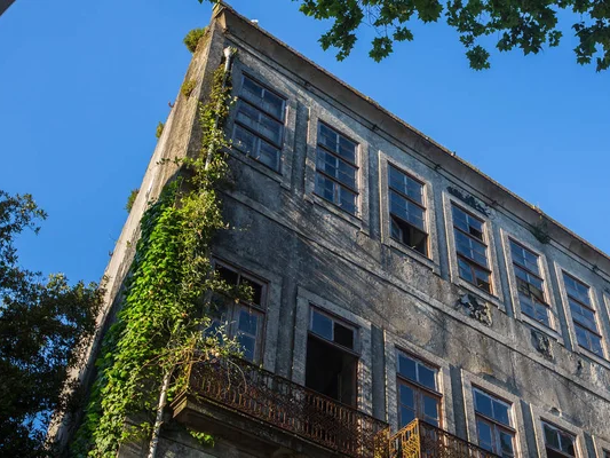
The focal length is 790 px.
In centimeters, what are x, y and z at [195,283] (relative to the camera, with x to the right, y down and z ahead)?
(-137, 68, 988)

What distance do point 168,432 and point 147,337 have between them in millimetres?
1198

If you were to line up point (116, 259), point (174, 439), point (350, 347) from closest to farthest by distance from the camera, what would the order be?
point (174, 439), point (350, 347), point (116, 259)

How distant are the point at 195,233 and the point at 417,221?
5.22 metres

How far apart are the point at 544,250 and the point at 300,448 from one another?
363 inches

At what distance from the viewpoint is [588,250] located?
17219 millimetres

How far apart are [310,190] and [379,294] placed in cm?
201

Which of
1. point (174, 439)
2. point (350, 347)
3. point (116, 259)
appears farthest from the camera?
point (116, 259)

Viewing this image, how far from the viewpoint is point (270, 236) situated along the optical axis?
1147cm

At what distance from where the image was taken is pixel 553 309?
15.4m

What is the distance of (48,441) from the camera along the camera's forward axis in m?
9.70

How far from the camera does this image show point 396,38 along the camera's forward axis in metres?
9.10

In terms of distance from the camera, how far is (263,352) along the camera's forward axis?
10076 mm

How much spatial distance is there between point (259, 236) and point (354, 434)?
3.16m

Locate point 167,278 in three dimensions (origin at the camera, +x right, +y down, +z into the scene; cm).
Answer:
(-171, 62, 986)

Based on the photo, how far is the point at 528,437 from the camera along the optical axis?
12487mm

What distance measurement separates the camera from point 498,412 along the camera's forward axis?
491 inches

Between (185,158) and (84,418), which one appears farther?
(185,158)

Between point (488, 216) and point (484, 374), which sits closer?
point (484, 374)

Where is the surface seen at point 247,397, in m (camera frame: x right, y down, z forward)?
(-0.65, 1.91, 8.97)

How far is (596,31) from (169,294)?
18.8ft

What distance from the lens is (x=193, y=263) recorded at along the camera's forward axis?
10.0 m
